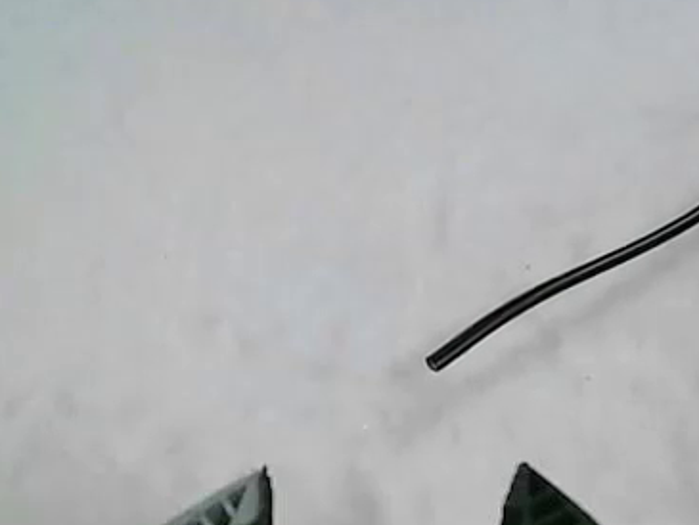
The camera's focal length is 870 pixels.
Q: Give me the range from the camera to the spot at x=163, y=159.
A) 219 mm B) 117 mm
A: A) 219 mm
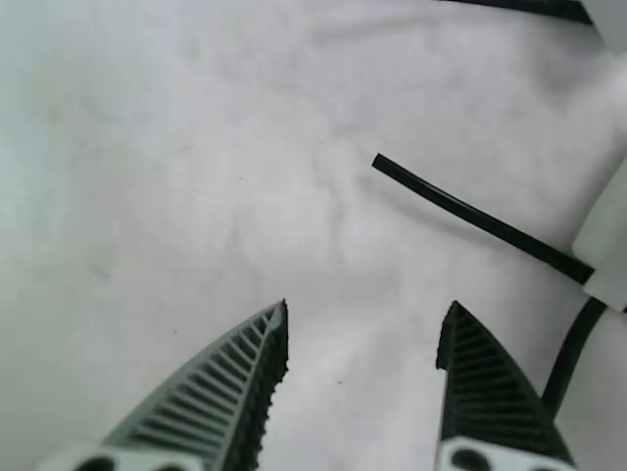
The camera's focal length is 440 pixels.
Q: Give me the range from the camera to the spot at x=312, y=182.
A) 60 mm B) 132 mm
A: B) 132 mm
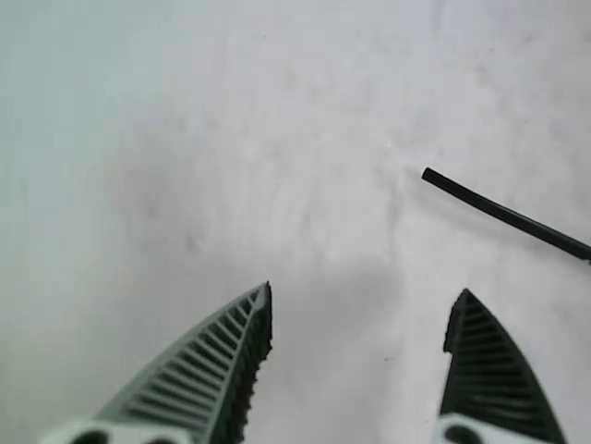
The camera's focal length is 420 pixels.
Q: Give me the range from the camera to the spot at x=420, y=47.
A) 494 mm B) 84 mm C) 274 mm D) 152 mm
A: D) 152 mm
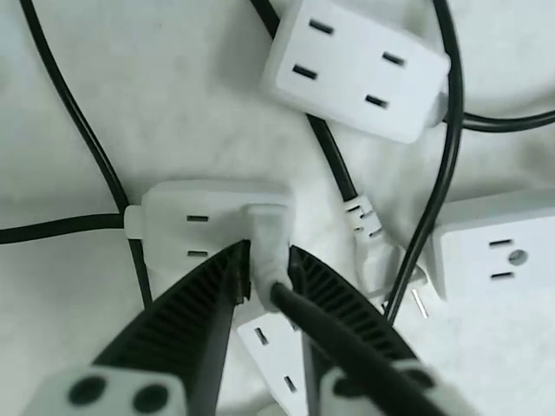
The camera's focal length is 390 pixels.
Q: Give me the range from the camera to the spot at x=228, y=249.
A) 211 mm B) 72 mm C) 123 mm D) 42 mm
A: C) 123 mm
